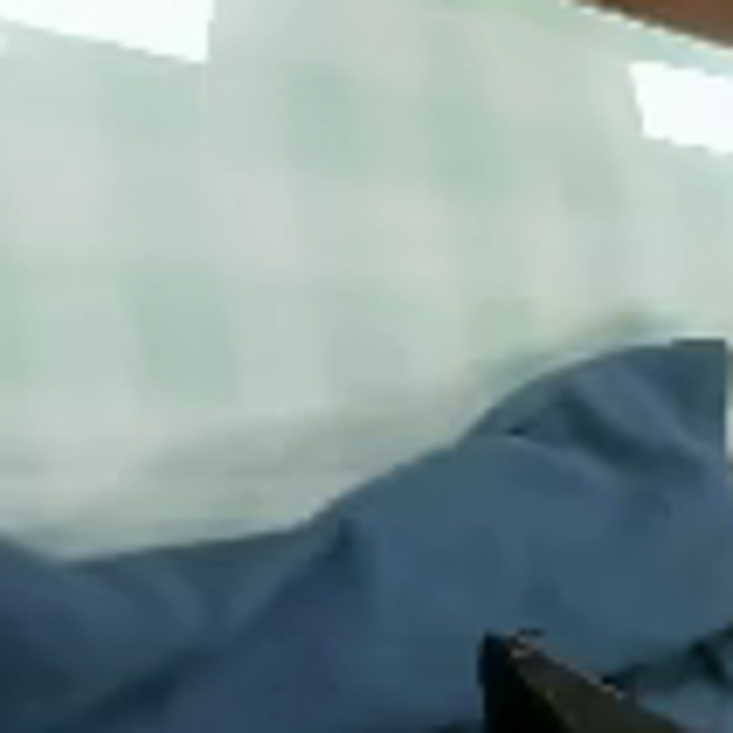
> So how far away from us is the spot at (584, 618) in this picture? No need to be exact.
About 56 cm.
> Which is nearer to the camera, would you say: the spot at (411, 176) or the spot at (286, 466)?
The spot at (286, 466) sits closer.
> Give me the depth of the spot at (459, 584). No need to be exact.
51 cm.
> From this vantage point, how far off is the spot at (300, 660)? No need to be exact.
46 cm from the camera.
